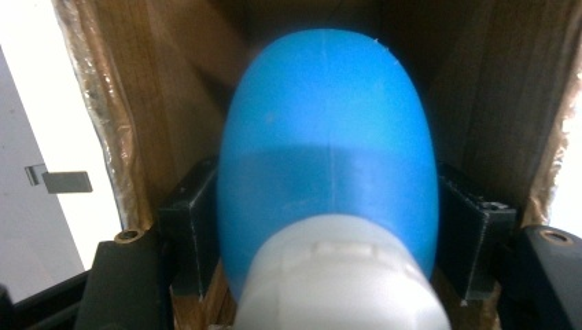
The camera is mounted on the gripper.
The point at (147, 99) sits 0.079 meters from the camera.
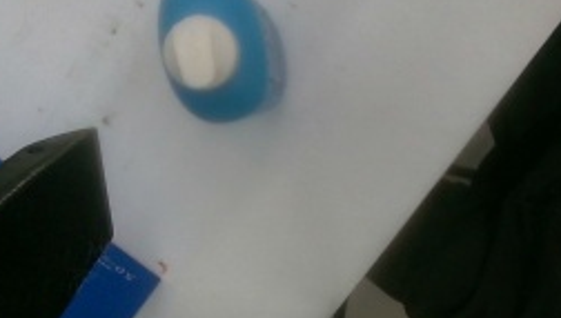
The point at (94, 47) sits 0.407 meters from the camera.
